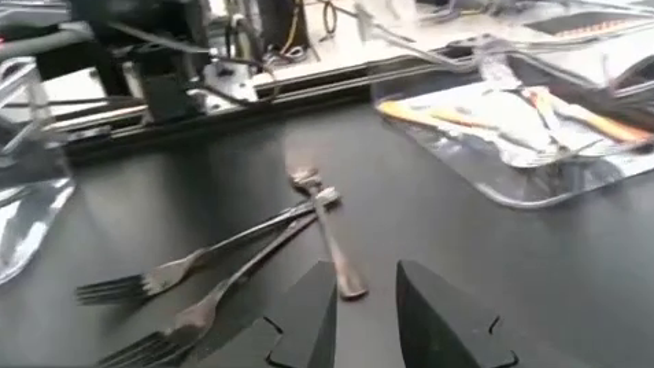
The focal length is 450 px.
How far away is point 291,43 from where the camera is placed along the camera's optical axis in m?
3.451

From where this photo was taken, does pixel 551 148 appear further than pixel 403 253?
Yes

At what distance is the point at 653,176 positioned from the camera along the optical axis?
30.3 centimetres

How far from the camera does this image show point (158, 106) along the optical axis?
437mm

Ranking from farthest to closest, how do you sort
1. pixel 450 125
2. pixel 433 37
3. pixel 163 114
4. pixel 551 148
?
pixel 433 37 → pixel 163 114 → pixel 450 125 → pixel 551 148

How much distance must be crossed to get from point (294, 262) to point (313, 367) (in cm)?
21.2

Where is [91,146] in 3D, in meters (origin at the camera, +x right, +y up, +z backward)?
(-0.229, 0.036, -0.430)

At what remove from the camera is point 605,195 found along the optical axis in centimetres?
29.3

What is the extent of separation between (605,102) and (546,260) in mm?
180

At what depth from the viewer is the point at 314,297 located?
81 millimetres

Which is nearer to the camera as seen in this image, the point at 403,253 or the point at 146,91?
the point at 403,253

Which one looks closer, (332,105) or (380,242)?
(380,242)

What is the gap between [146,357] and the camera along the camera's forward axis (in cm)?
22.4

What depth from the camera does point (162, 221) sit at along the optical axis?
33.2 centimetres

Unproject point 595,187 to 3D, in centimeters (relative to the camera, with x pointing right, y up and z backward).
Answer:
(18.1, -0.2, -29.8)

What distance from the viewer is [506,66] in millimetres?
464

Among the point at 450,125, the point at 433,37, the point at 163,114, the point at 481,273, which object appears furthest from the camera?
the point at 433,37

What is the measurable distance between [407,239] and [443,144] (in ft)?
0.377

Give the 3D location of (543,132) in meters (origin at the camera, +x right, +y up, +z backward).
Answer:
(0.167, 0.039, -0.343)

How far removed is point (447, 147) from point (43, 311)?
305mm

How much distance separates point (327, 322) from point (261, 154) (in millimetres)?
338

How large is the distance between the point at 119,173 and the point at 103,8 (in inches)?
5.82

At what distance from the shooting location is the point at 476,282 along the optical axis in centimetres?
24.3
